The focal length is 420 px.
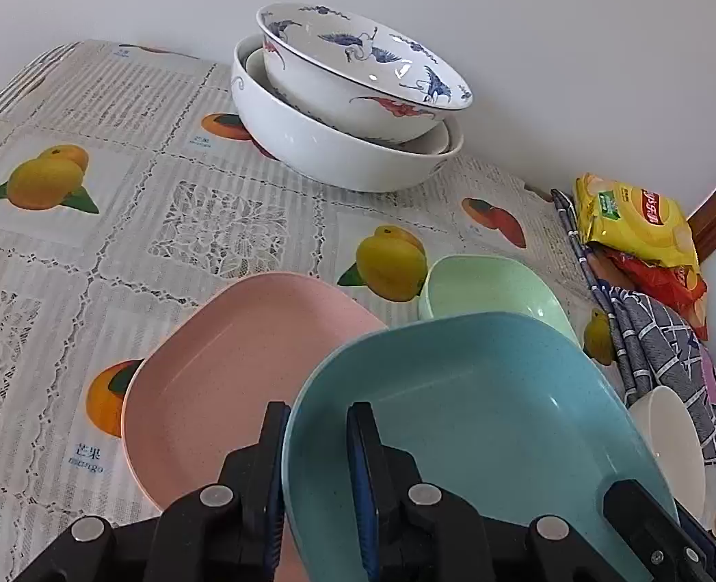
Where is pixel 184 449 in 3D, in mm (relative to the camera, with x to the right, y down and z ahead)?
(-75, 69, 163)

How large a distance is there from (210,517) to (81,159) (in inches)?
10.69

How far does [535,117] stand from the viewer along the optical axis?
1.513ft

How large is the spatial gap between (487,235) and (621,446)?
10.59 inches

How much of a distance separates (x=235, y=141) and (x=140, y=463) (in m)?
0.255

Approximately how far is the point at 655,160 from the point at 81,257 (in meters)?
0.713

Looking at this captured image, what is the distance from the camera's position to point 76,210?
213 mm

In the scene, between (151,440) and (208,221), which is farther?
(208,221)

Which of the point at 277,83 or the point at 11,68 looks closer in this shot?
the point at 277,83

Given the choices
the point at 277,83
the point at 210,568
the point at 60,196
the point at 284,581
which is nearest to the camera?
the point at 210,568

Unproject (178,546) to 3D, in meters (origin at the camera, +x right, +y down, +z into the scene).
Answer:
(-0.030, 0.043, 0.057)

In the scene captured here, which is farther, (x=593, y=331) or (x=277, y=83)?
(x=593, y=331)

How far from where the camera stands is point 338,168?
0.903 ft

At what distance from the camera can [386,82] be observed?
0.368 m

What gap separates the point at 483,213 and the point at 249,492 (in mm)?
380

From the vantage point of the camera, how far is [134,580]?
0.056 metres

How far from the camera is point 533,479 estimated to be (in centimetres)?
13.9

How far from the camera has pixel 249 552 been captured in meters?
0.063

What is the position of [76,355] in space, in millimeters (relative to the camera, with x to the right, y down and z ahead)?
(-136, 31, 170)

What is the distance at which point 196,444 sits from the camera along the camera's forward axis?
0.551 feet

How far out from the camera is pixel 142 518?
145 millimetres

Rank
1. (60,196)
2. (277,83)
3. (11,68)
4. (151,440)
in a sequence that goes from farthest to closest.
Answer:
(11,68), (277,83), (60,196), (151,440)

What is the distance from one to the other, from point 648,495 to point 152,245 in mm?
273
